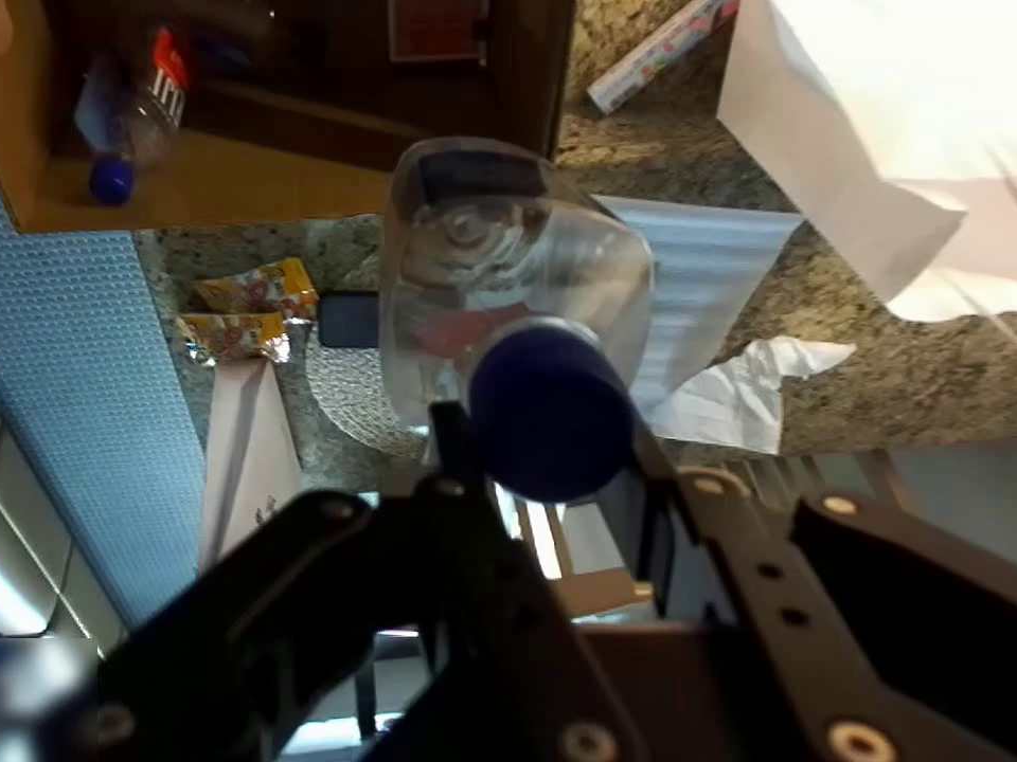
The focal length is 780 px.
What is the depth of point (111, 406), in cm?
226.9
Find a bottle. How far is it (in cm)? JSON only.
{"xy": [513, 268], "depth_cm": 18.8}
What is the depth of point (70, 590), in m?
2.58
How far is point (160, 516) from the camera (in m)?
2.67
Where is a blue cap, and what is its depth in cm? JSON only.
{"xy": [550, 414], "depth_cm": 15.0}
